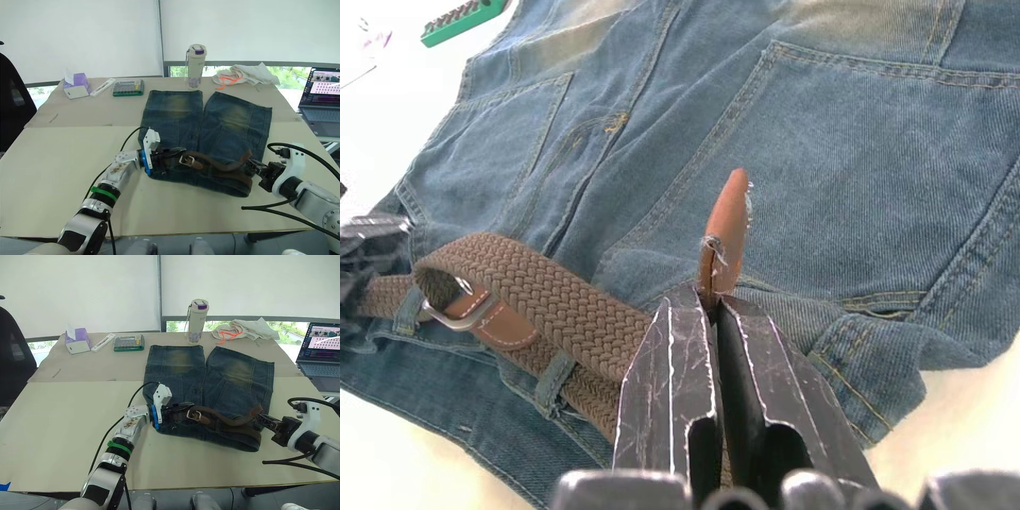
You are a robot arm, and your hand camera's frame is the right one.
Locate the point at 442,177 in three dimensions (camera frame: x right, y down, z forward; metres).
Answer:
(-0.196, -0.061, 0.344)

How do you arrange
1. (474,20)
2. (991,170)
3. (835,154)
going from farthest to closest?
(474,20) > (835,154) > (991,170)

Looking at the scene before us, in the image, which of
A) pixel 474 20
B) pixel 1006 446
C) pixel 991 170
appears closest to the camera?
pixel 1006 446

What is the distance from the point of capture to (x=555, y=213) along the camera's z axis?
25.0cm

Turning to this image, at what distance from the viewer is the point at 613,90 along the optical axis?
0.29 m

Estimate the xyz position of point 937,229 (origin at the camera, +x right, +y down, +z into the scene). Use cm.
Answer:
(10.1, -0.8, 15.9)

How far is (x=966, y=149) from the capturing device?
170 mm

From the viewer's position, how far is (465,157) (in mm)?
346

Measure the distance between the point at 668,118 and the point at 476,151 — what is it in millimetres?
188

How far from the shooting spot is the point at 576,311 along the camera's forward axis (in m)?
0.15

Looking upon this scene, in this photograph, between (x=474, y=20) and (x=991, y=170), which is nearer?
(x=991, y=170)

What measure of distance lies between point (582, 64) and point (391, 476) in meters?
0.30

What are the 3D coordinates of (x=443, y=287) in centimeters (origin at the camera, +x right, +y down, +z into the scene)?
(-11.3, 1.8, 20.0)

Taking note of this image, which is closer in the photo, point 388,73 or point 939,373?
point 939,373

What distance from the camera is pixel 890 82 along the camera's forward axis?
8.00 inches

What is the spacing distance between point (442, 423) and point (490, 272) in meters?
0.10

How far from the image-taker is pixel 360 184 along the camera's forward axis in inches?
16.59

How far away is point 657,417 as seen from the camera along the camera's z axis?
0.06 metres

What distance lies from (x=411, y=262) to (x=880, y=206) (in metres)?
0.28

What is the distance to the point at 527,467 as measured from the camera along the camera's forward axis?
0.559ft

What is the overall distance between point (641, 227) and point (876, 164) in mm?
117

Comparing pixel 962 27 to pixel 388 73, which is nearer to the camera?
pixel 962 27

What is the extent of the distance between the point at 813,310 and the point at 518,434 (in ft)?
0.44
